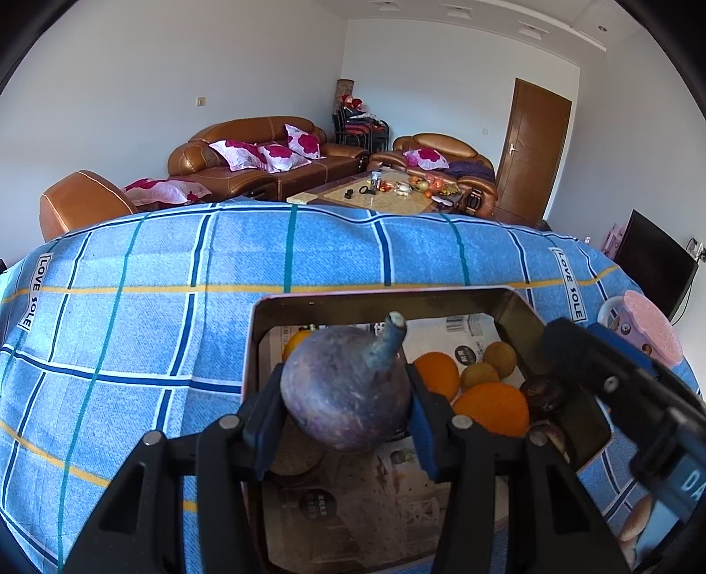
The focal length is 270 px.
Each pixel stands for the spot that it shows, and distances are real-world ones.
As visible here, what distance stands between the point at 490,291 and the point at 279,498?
0.664ft

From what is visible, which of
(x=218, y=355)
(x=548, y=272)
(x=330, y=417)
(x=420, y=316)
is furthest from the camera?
(x=548, y=272)

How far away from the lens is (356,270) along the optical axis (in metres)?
0.21

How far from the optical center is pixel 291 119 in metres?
2.54

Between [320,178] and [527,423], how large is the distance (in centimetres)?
250.6

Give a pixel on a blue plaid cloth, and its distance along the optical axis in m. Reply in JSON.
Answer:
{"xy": [133, 318], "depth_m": 0.170}

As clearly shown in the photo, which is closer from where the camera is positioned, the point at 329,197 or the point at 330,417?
the point at 330,417

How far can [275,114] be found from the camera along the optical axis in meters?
2.54

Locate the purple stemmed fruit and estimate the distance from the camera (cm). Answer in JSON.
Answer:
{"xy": [347, 393], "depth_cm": 8.0}

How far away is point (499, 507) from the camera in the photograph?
102 mm

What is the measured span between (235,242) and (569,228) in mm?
3738

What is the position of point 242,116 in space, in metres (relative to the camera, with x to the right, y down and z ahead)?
(-1.073, -1.930, 2.182)

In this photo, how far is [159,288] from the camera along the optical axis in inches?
7.27

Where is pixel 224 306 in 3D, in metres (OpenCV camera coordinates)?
(-0.091, 0.004, 0.190)

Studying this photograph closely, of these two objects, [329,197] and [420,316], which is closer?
[420,316]

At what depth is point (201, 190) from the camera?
1268 millimetres

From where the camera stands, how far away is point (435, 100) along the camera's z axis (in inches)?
114.31

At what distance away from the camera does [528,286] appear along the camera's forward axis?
0.23 m

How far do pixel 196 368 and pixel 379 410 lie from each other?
0.454 ft
